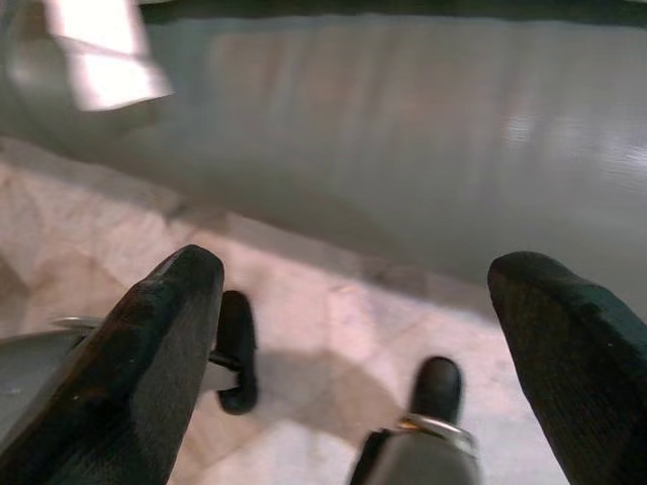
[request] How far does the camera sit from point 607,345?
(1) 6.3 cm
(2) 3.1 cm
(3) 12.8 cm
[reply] 1
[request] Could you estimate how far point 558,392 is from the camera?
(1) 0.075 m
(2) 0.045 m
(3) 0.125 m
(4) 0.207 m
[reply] 1
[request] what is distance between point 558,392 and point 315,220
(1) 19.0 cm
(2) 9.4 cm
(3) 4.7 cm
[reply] 1
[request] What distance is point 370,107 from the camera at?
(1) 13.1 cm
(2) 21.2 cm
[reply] 2
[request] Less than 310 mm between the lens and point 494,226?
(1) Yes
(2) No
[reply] 1
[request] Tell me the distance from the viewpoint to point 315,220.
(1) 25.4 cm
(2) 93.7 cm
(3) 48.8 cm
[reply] 1
